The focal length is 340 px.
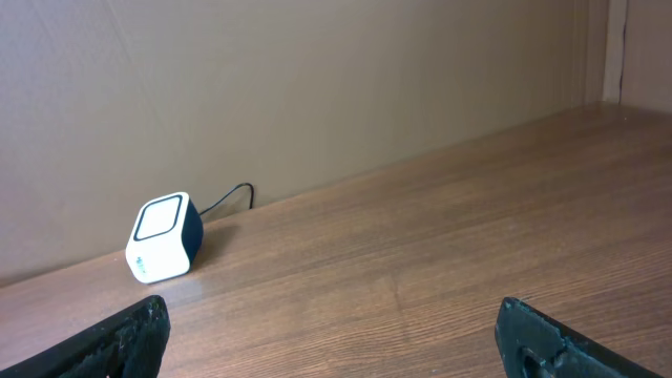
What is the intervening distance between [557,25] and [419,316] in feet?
1.800

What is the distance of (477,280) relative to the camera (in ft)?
1.093

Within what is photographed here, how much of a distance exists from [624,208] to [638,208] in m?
0.012

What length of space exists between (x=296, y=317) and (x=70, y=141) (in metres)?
0.509

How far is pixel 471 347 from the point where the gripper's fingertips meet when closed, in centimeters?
23.2

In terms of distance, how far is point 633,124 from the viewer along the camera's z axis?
0.512 meters

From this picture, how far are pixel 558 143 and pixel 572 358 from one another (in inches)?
22.28

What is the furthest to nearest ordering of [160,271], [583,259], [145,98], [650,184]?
[145,98]
[160,271]
[650,184]
[583,259]

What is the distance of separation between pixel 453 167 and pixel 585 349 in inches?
20.40

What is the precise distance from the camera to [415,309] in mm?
325

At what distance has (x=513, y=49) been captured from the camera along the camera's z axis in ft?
1.881

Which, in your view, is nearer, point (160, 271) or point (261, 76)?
point (160, 271)

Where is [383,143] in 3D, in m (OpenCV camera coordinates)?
(0.093, -0.082, 0.624)

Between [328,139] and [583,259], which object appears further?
[328,139]

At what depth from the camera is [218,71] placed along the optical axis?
54.8 centimetres

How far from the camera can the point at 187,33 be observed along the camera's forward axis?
0.519 meters

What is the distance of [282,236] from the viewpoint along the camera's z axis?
1.705 feet

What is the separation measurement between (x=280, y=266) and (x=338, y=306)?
0.396 ft

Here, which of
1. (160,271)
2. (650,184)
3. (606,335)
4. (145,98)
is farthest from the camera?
(145,98)

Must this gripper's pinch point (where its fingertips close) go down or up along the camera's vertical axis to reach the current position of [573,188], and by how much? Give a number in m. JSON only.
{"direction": "up", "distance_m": 0.034}

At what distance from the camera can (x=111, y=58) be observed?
1.722 feet

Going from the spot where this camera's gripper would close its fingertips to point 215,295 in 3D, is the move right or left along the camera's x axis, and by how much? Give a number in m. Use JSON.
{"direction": "left", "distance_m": 0.150}

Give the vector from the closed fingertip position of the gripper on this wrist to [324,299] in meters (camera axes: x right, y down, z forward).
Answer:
(-0.008, 0.087, 0.277)

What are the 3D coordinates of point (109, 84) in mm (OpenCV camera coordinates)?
(-358, -166, 541)

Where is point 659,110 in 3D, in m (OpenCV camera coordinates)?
(0.509, -0.120, 0.525)

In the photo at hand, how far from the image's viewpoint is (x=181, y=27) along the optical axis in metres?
0.515

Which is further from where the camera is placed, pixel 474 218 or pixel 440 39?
pixel 440 39
